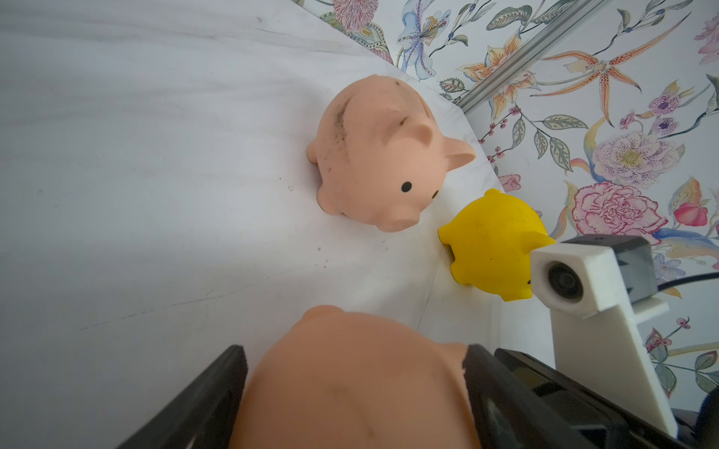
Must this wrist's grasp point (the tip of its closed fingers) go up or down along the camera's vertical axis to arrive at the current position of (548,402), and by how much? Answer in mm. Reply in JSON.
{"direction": "down", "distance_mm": 39}

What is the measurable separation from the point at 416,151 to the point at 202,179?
0.457ft

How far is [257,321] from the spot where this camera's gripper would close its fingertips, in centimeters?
7.9

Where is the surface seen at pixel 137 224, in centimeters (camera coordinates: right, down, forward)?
(-11.3, 0.3, 13.0)

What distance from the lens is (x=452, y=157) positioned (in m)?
0.19

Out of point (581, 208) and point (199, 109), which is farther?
point (581, 208)

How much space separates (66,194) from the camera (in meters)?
0.12

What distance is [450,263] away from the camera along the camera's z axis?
0.32m

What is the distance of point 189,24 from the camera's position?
20.6cm

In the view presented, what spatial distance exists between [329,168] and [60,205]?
140 mm

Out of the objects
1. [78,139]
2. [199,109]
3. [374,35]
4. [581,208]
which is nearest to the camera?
[78,139]

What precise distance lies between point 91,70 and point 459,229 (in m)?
0.33

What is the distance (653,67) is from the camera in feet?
1.67

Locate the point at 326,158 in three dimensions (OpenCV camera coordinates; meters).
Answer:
(-0.023, -0.043, 0.190)

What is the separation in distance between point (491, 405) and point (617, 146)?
28.82 inches

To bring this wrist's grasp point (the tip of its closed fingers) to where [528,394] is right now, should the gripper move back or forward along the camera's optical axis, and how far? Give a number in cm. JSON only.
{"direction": "back", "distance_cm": 2.5}

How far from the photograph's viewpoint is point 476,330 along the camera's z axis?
0.966 ft

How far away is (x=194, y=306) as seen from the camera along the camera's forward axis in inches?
5.20

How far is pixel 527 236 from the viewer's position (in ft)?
0.84

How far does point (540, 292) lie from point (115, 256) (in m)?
0.22

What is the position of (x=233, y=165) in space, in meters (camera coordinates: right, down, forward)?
(-0.087, -0.036, 0.179)

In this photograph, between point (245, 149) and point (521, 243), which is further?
point (521, 243)

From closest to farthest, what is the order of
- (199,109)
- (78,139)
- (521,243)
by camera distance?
(78,139) < (199,109) < (521,243)

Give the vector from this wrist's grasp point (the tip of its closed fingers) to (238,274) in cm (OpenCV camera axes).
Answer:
(-7.1, -1.9, 5.6)

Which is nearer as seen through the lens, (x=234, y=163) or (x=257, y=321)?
(x=257, y=321)

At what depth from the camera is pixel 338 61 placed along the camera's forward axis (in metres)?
0.35
